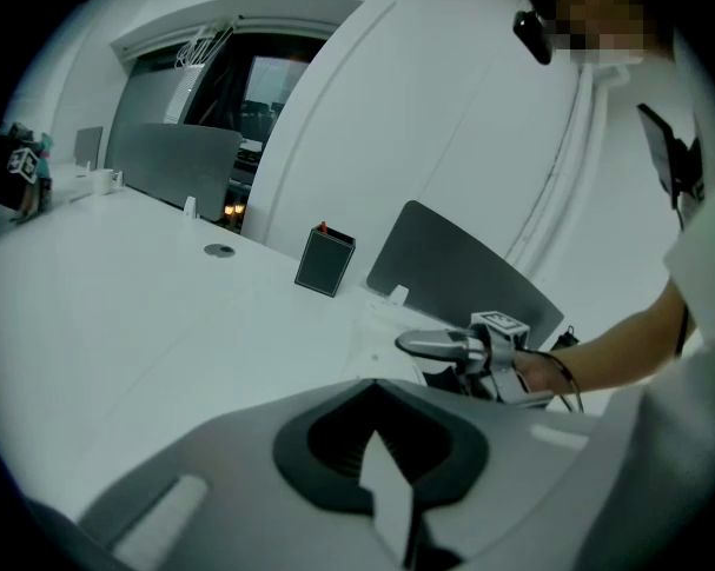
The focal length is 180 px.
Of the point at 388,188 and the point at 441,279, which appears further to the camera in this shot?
the point at 388,188

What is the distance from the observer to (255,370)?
6.52 inches

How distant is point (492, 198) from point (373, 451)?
0.829 meters

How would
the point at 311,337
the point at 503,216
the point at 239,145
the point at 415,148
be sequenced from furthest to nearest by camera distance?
the point at 503,216, the point at 415,148, the point at 239,145, the point at 311,337

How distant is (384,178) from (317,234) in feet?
1.278

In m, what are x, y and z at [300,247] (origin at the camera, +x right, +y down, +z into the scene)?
(-0.208, -0.139, 0.635)

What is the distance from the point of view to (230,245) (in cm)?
35.4

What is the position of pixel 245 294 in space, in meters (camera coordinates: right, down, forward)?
(-0.175, 0.014, 0.254)

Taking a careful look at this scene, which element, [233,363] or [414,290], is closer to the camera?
[233,363]

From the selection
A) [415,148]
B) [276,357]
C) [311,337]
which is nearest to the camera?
[276,357]

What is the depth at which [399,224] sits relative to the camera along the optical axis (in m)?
0.369

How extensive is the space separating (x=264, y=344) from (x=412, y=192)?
0.609m

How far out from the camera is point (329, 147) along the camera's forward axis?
0.491 meters

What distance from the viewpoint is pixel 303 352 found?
0.705ft

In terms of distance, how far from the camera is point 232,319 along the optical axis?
0.677ft

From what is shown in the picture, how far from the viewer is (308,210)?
1.898ft

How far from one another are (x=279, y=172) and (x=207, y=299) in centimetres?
48.2

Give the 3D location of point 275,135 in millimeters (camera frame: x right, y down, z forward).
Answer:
(-266, -475, 445)

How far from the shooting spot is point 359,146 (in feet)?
1.611

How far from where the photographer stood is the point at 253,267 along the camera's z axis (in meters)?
0.325

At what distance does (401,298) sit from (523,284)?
0.378 m

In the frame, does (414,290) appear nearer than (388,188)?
Yes

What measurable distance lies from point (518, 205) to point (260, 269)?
3.094ft
